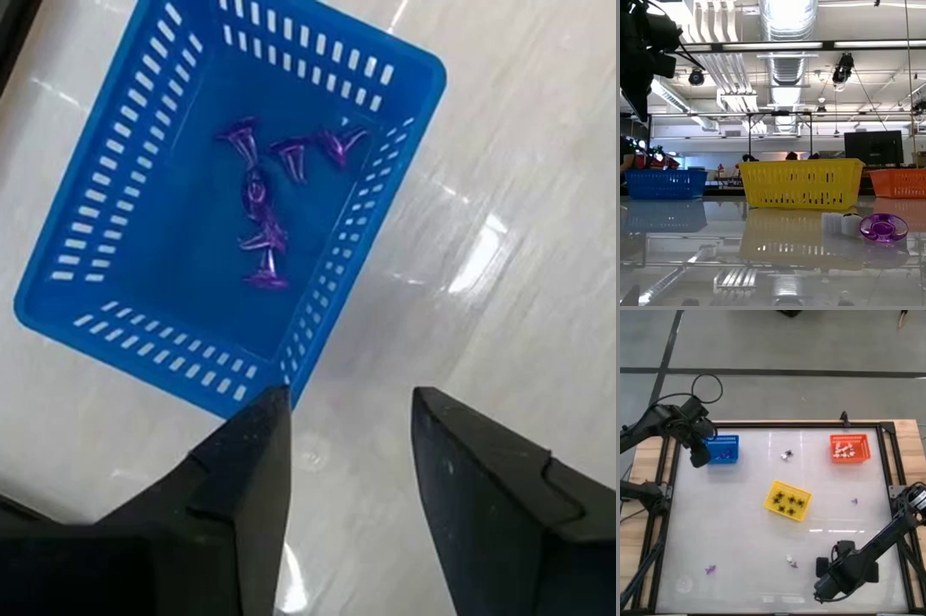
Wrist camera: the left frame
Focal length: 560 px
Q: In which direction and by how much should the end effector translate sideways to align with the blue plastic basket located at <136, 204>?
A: The side-to-side move that centers the gripper on the blue plastic basket located at <136, 204> is 8.5 cm left.
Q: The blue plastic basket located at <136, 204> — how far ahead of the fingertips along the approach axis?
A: The blue plastic basket located at <136, 204> lies ahead of the gripper tips, along the gripper axis, by 15.3 cm.
